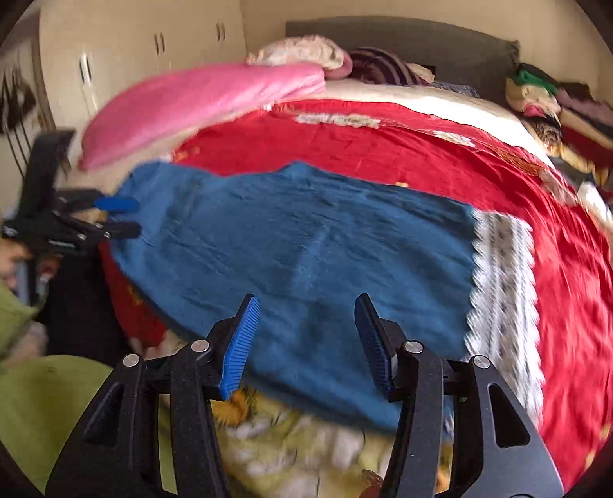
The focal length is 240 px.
The distance from the camera to pixel <132, 87> is 61cm.
The picture puts pixel <195, 319> at a depth of 16cm.
The range from the camera to pixel <310, 216> is 22cm.
Seen from the camera, pixel <466, 347> lies at a depth of 12cm.
The distance between the camera and pixel <105, 182> comes out to 43cm.
